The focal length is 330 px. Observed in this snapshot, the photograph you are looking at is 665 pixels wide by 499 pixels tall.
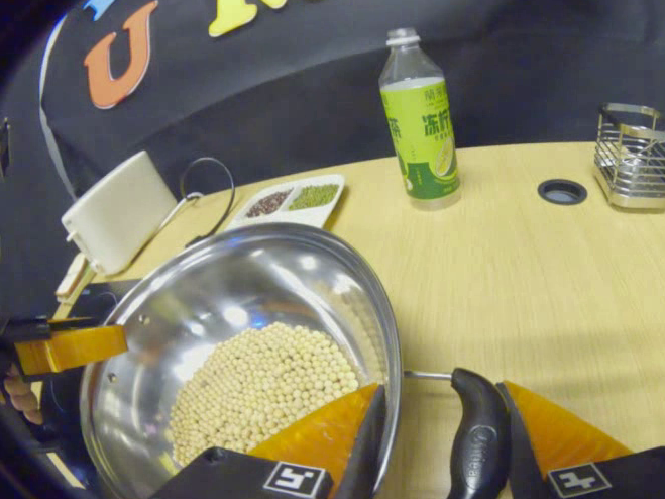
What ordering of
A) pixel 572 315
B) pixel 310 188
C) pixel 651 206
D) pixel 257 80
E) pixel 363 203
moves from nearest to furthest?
pixel 572 315
pixel 651 206
pixel 363 203
pixel 310 188
pixel 257 80

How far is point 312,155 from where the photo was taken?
2.061 ft

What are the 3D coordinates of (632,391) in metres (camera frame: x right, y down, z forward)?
(0.160, 0.094, 0.107)

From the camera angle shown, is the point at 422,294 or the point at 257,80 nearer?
the point at 422,294

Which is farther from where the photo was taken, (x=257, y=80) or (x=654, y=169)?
(x=257, y=80)

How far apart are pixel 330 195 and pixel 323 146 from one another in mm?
245

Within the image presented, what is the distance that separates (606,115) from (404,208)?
0.248 metres

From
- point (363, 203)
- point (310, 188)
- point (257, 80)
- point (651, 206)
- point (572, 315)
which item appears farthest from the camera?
point (257, 80)

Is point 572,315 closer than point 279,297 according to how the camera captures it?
Yes

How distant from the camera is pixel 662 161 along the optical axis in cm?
16.7

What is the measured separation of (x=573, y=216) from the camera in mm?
241

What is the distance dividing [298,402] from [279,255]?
119mm

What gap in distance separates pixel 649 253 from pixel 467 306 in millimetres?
168

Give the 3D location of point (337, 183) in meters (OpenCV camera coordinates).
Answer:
(0.004, -0.102, 0.441)

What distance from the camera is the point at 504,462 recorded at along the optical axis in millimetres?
75

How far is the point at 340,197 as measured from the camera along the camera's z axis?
429 mm

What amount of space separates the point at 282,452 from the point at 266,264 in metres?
0.181

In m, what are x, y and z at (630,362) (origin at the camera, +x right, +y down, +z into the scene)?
(0.170, 0.078, 0.121)

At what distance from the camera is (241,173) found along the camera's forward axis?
699 millimetres

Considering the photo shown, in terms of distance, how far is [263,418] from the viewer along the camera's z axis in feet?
0.637

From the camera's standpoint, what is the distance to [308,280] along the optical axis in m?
0.235

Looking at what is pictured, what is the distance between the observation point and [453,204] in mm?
326

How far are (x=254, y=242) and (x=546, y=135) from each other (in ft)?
1.756
